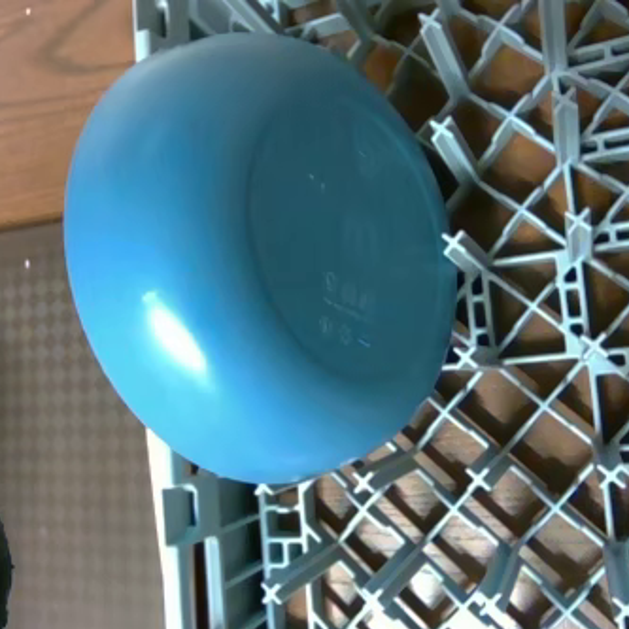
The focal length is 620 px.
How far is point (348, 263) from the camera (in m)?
0.241
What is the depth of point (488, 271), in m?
0.339
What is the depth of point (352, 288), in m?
0.240
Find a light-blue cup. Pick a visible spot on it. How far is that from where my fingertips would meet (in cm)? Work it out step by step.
Where the fingertips would meet: at (329, 561), depth ≈ 9.5 cm
Light-blue cup: at (263, 272), depth ≈ 20.8 cm
Forward = object depth − fingertip depth = 20.8 − 9.5 = 11.3 cm
Right of the fingertips ≈ -2.3 cm
Down from the fingertips ≈ -5.6 cm
Straight-line distance = √(forward² + right² + down²) = √(11.3² + (-2.3)² + (-5.6)²) = 12.8 cm
